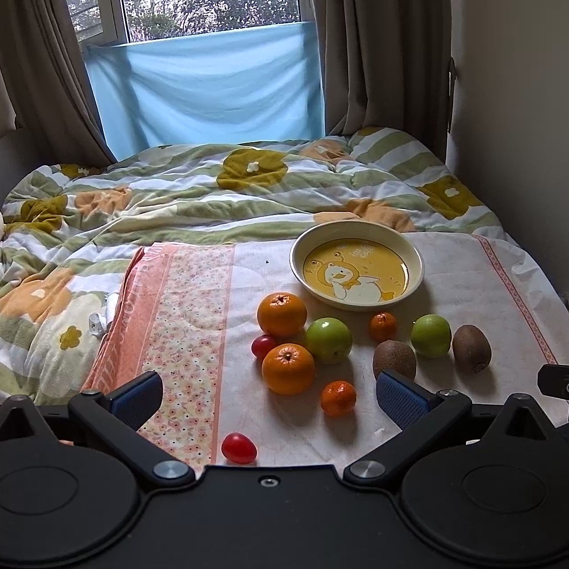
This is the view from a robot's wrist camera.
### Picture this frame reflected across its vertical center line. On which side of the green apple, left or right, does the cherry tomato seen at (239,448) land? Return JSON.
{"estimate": "right"}

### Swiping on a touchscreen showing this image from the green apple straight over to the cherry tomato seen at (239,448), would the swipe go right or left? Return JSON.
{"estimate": "left"}

